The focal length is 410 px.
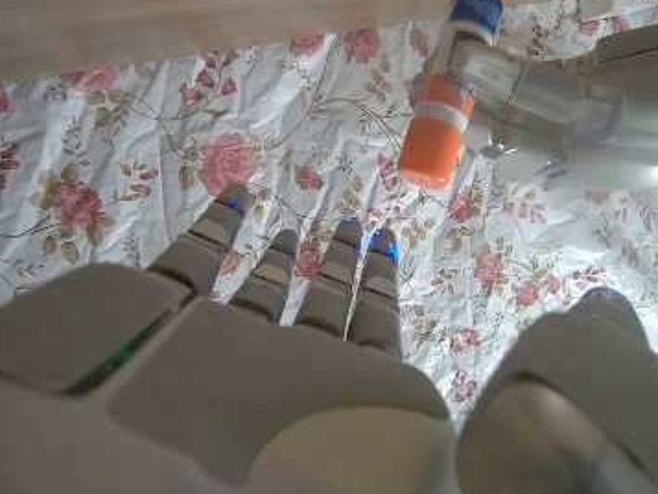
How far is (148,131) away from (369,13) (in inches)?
13.00

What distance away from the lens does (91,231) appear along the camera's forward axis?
0.564 meters

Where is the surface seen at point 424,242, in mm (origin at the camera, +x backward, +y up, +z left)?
(-688, 8, -165)

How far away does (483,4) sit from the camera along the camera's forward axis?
0.174 m

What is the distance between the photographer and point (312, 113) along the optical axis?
62.0 cm

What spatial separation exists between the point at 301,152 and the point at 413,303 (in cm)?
30.1

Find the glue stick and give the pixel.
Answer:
(439, 128)

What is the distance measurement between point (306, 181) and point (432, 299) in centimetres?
28.7

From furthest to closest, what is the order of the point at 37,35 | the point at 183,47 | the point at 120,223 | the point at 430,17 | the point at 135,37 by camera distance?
the point at 430,17 > the point at 120,223 > the point at 183,47 > the point at 135,37 > the point at 37,35

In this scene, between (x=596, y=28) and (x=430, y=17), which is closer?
(x=430, y=17)

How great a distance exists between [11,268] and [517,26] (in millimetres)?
833

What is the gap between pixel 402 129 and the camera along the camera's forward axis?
0.645 metres

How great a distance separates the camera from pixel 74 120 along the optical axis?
0.540 m

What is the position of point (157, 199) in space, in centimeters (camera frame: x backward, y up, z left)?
(-58.0, 6.0, 23.0)

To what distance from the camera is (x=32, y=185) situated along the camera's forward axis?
21.23 inches

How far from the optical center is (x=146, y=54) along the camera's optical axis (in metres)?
0.511

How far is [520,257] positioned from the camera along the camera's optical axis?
0.724 metres

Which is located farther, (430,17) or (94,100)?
(430,17)
